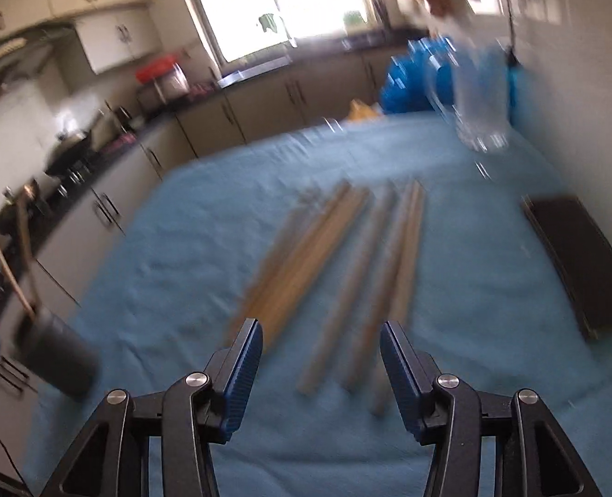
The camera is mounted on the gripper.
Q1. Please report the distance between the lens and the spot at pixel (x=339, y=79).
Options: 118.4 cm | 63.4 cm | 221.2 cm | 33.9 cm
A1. 118.4 cm

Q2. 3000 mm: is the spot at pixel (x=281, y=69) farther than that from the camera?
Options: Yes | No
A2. No

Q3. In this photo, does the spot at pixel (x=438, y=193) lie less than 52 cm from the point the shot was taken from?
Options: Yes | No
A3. Yes

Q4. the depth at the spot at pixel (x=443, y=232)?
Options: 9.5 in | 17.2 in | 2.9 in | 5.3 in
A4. 9.5 in

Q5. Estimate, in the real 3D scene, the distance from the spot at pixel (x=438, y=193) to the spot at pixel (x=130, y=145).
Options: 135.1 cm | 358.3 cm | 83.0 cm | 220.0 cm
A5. 135.1 cm

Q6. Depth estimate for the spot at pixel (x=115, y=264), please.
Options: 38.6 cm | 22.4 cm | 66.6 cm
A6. 38.6 cm

